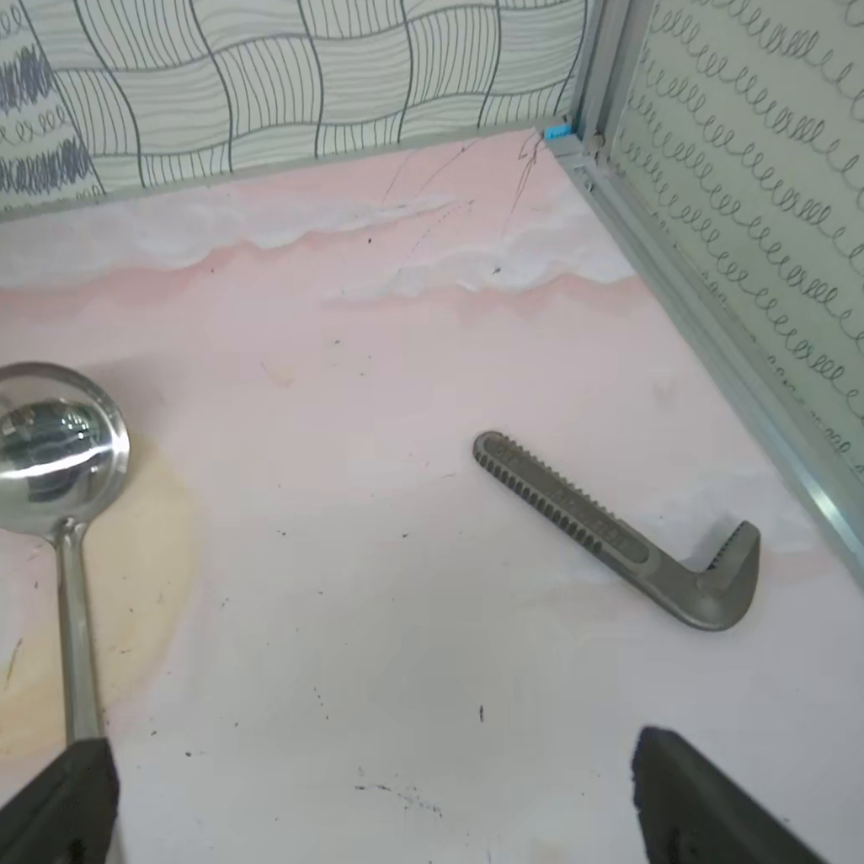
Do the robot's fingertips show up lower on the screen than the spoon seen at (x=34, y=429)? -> yes
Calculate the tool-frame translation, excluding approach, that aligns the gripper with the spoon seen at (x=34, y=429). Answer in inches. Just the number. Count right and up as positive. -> [-5.9, -0.8]
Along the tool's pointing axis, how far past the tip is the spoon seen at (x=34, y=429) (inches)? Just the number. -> 6.5
